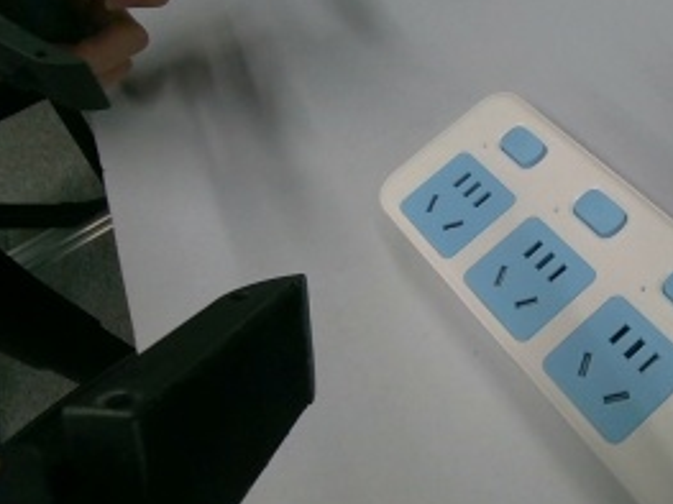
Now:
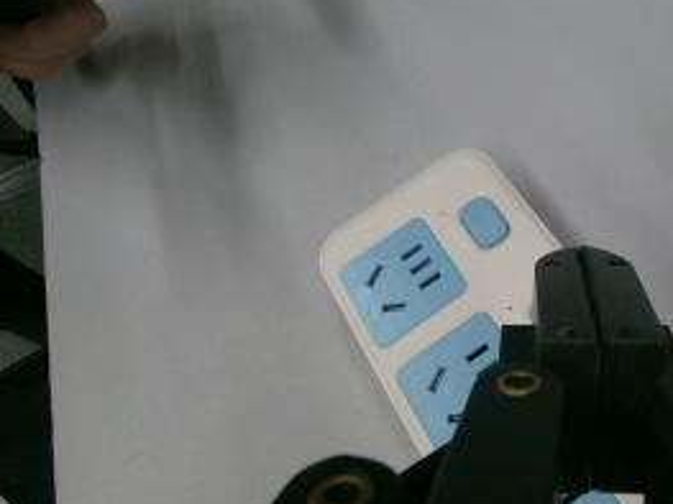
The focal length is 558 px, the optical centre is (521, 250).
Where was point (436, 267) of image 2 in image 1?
[485, 188]
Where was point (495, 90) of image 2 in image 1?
[510, 57]
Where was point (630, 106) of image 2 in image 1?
[633, 52]
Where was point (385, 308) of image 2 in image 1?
[445, 227]
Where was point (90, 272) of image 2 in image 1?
[159, 258]
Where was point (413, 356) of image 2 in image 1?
[476, 261]
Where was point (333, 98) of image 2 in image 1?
[365, 83]
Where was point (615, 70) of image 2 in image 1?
[615, 26]
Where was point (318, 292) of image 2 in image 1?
[374, 243]
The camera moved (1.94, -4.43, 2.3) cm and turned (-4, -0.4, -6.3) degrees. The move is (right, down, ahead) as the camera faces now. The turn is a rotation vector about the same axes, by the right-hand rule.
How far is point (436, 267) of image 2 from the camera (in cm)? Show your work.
Same point in image 1: (485, 188)
Lens distortion: small
With the camera's turn undone = (485, 188) rotated by (4, 0.4, 6.3) degrees = (498, 145)
Shift in y = 145 - 267 = -122 px
Pixels from centre = 145 - 250 = -105 px
Depth = (focal length * move down - pixels from centre * move ahead) / shift = (558 * (-4.43) - (-105) * 2.3) / (-122) = (-2471.94 - (-241.5)) / (-122) = -2230.44 / (-122) = 18.3 cm
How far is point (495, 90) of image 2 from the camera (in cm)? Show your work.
Same point in image 1: (510, 57)
Lens distortion: small
With the camera's turn undone = (510, 57) rotated by (4, 0.4, 6.3) degrees = (538, 12)
Shift in y = 12 - 90 = -78 px
Pixels from centre = 12 - 250 = -238 px
Depth = (focal length * move down - pixels from centre * move ahead) / shift = (558 * (-4.43) - (-238) * 2.3) / (-78) = (-2471.94 - (-547.4)) / (-78) = -1924.54 / (-78) = 24.7 cm
